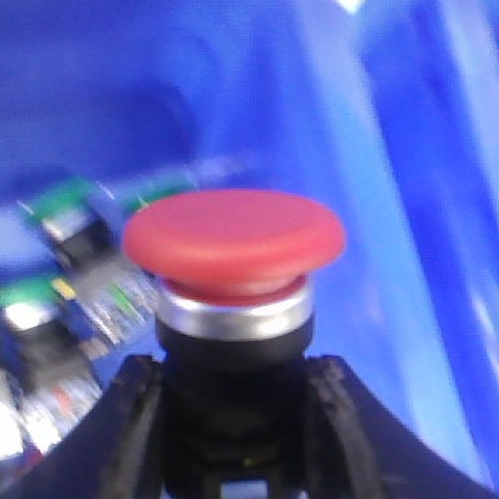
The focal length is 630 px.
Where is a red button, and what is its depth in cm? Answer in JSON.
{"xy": [224, 244], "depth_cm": 9.1}
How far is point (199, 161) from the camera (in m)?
0.318
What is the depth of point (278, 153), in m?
0.230
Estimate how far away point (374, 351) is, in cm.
20.3
